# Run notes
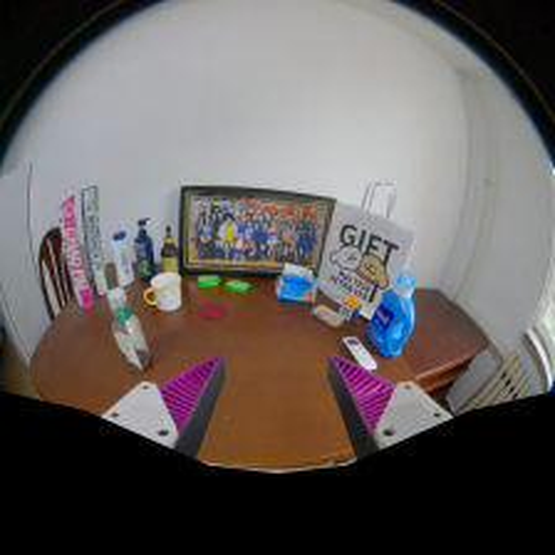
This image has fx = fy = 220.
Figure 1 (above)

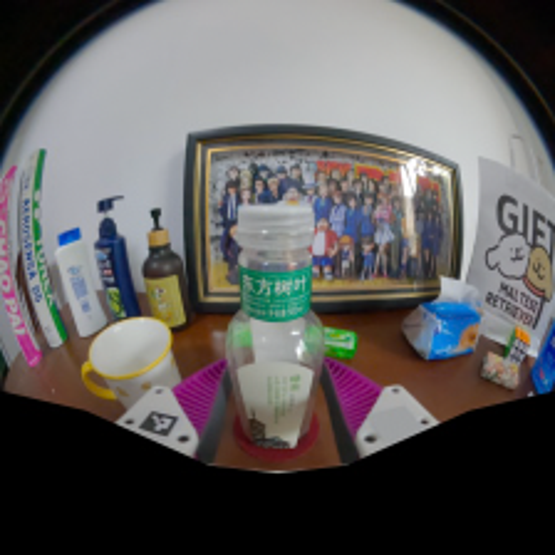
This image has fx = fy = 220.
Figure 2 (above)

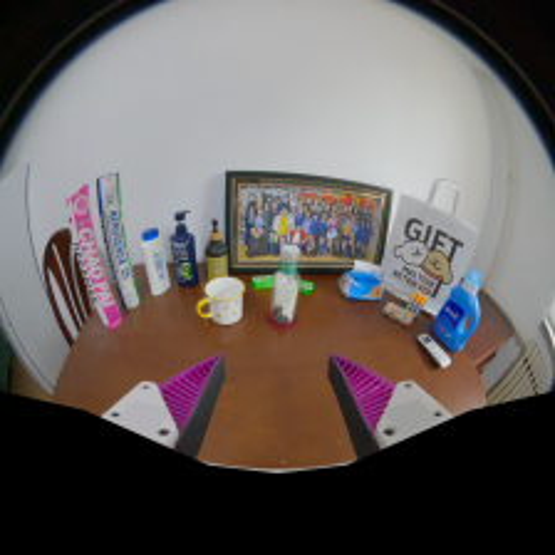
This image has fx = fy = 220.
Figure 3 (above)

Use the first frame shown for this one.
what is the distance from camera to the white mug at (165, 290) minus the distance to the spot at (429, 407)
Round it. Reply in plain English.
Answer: The distance from the camera to the white mug at (165, 290) exceeds that to the spot at (429, 407) by 20 inches.
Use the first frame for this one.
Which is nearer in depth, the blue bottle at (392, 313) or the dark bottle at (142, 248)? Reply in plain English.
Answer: Between the blue bottle at (392, 313) and the dark bottle at (142, 248), the one closer to the camera is the blue bottle.
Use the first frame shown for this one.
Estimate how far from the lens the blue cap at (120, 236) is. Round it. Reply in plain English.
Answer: The depth of the blue cap at (120, 236) is 23 inches.
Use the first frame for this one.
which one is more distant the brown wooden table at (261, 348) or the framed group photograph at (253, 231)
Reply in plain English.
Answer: Seen from the camera, of the brown wooden table at (261, 348) and the framed group photograph at (253, 231) the further one is the framed group photograph.
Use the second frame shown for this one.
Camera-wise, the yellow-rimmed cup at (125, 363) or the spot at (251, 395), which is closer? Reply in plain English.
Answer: Comparing how far the yellow-rimmed cup at (125, 363) and the spot at (251, 395) are from the camera, the nearer is the spot at (251, 395).
